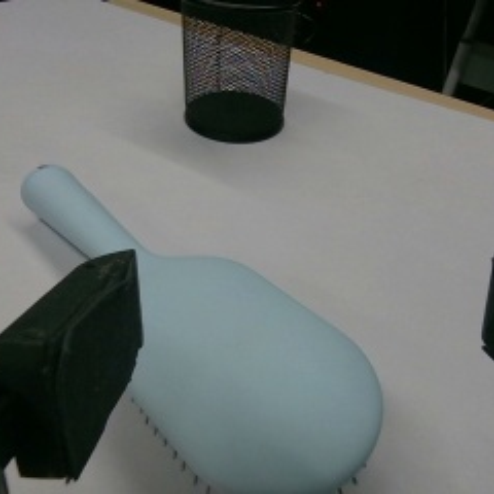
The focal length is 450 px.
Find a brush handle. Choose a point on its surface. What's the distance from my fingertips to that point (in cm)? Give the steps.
Where the fingertips would meet: pixel (308, 272), depth ≈ 11.2 cm
Brush handle: pixel (56, 196), depth ≈ 23.0 cm
Ahead = object depth - fingertip depth = 23.0 - 11.2 = 11.8 cm
Right of the fingertips ≈ -12.0 cm
Down from the fingertips ≈ -3.2 cm
Straight-line distance = √(ahead² + right² + down²) = √(11.8² + (-12.0)² + (-3.2)²) = 17.1 cm
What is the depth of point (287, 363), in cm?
15.1
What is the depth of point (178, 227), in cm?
26.7
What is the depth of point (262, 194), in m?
0.300
